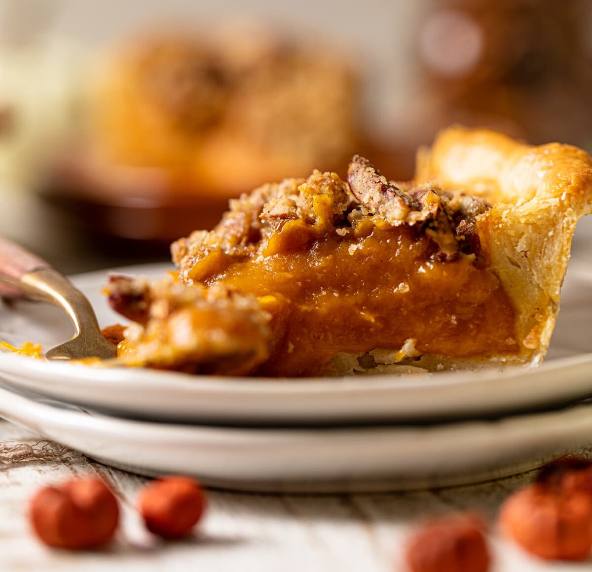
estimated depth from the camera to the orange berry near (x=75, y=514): 10.2 inches
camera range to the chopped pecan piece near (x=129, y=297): 11.3 inches
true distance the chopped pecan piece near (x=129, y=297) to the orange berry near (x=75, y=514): 2.0 inches
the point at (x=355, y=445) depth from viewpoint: 10.4 inches
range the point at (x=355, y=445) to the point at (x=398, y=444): 0.3 inches
